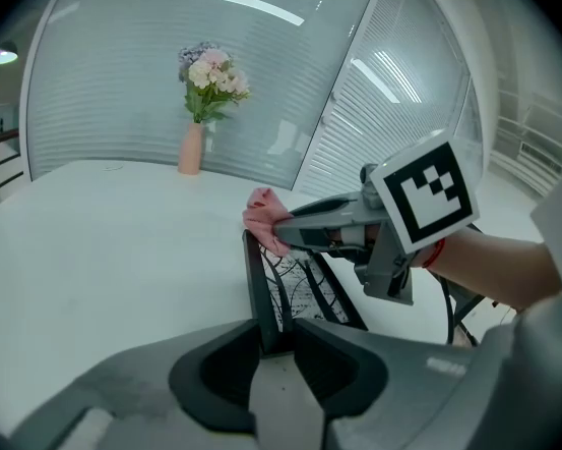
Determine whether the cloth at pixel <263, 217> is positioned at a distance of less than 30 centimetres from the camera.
Yes.
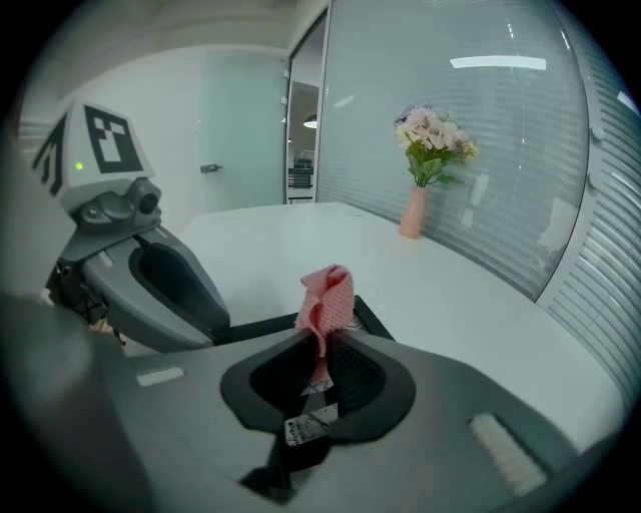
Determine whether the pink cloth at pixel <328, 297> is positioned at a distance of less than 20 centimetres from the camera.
Yes.
